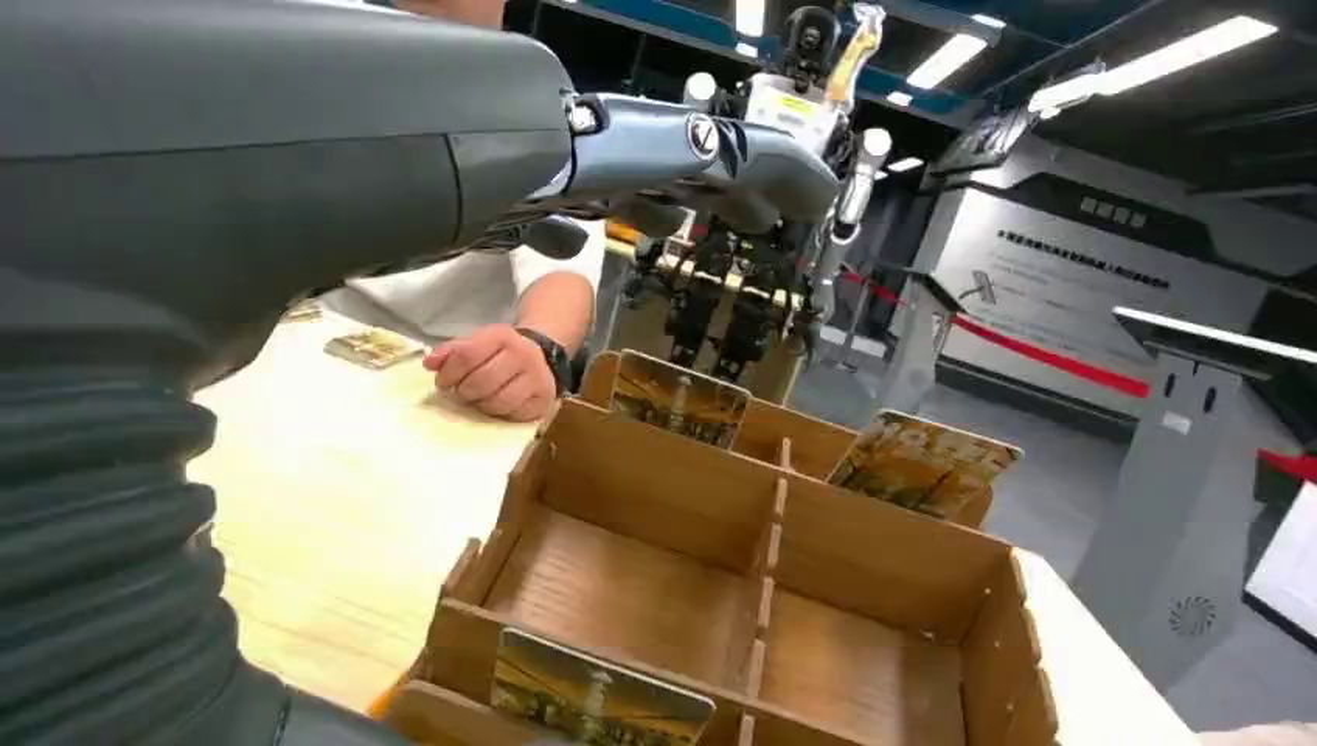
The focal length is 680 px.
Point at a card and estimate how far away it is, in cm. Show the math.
Position in the image: (679, 400)
Endpoints: (615, 378), (742, 420)
Apparent size = √((742 − 615)² + (420 − 378)²) = 134 px
True size ≈ 5.5 cm
Depth = focal length × true size / apparent size = 680 × 5.5 / 134 = 27.9 cm
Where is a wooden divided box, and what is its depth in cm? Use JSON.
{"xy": [820, 606], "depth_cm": 29.9}
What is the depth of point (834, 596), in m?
0.298
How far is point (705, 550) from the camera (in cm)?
30.2
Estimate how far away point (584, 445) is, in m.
0.290
